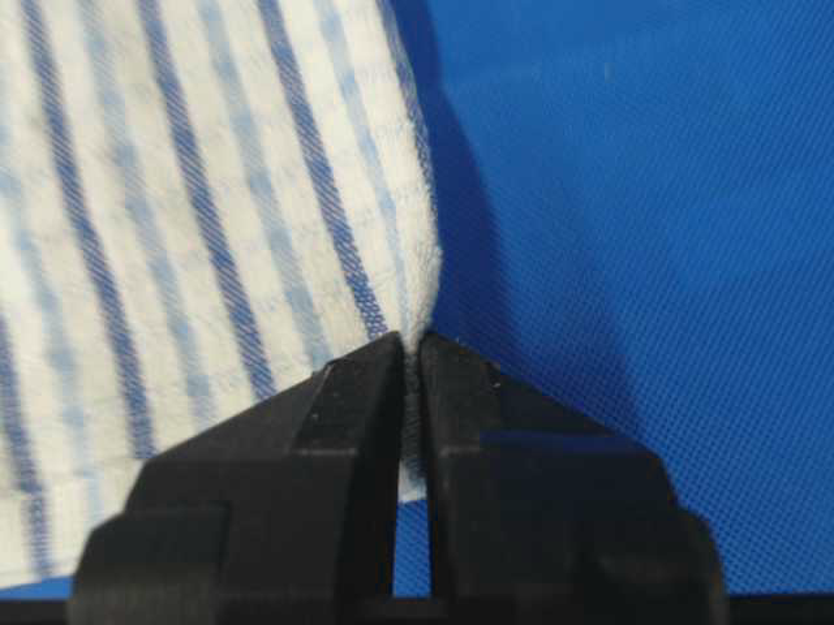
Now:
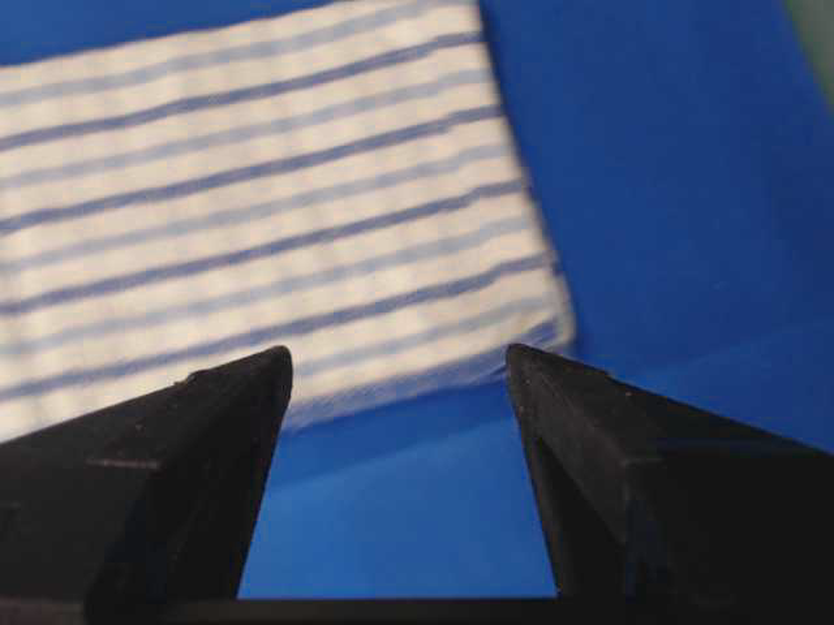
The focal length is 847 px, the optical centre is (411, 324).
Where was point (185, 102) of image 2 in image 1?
out of view
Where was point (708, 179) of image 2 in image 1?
out of view
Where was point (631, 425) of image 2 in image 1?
on the gripper
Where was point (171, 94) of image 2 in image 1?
out of view
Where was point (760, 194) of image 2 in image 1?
out of view
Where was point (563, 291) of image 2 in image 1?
out of view
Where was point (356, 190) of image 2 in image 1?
out of view
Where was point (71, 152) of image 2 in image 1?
out of view
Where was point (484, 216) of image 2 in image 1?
out of view
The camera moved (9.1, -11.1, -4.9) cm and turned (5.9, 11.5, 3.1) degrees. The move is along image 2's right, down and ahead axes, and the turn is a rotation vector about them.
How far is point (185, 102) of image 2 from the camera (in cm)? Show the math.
Same point in image 1: out of view, so can't triangulate
Estimated depth ≈ 28.0 cm
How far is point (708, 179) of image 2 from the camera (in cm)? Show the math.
Same point in image 1: out of view, so can't triangulate
Estimated depth ≈ 29.1 cm
